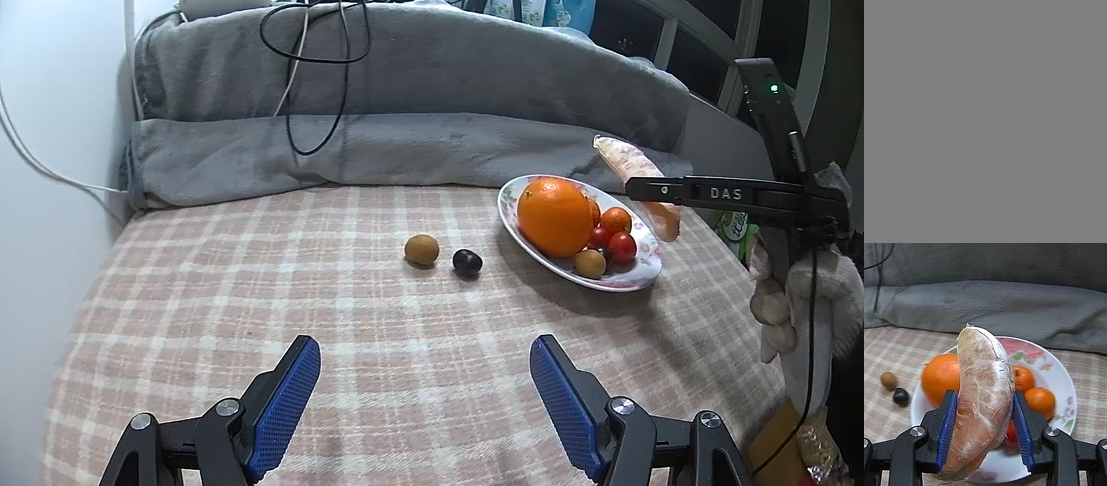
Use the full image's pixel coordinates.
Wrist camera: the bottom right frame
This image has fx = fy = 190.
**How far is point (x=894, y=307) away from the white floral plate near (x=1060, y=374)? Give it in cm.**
30.3 cm

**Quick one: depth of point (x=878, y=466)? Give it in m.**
0.065 m

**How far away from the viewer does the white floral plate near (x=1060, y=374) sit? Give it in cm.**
20.6 cm

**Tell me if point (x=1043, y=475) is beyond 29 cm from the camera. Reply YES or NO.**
NO

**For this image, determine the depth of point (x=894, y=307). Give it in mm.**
315 mm

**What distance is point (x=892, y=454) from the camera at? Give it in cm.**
6.3 cm

